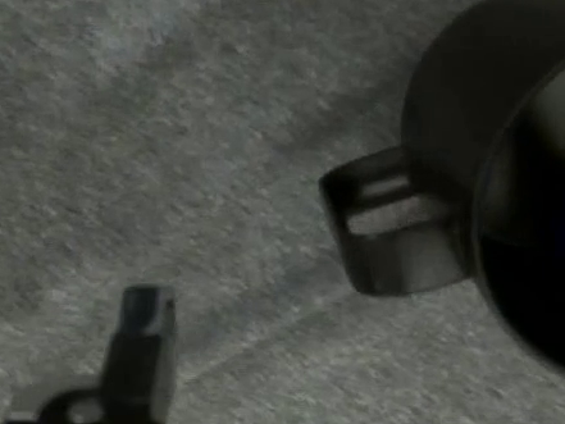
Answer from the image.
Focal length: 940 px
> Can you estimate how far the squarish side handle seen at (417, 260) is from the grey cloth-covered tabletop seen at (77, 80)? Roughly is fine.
approx. 12 cm
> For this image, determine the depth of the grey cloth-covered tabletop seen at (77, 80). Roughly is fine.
approx. 29 cm
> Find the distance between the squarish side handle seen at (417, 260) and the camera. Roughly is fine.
approx. 24 cm
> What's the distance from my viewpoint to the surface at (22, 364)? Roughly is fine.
approx. 32 cm
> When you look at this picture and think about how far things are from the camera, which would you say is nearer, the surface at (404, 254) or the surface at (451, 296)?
the surface at (404, 254)
